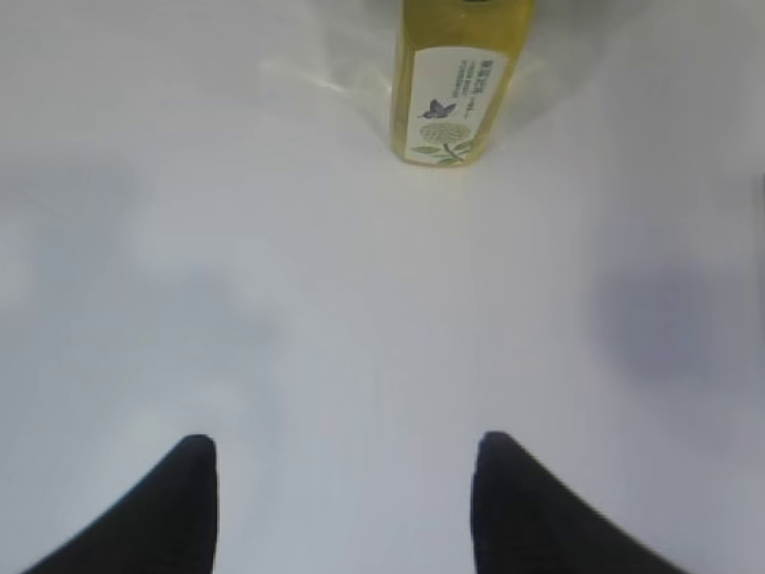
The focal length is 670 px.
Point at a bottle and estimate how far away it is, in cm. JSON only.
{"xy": [457, 83], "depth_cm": 33.5}
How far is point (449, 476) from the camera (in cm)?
38.5
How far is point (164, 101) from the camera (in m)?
0.449
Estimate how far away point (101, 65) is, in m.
0.458
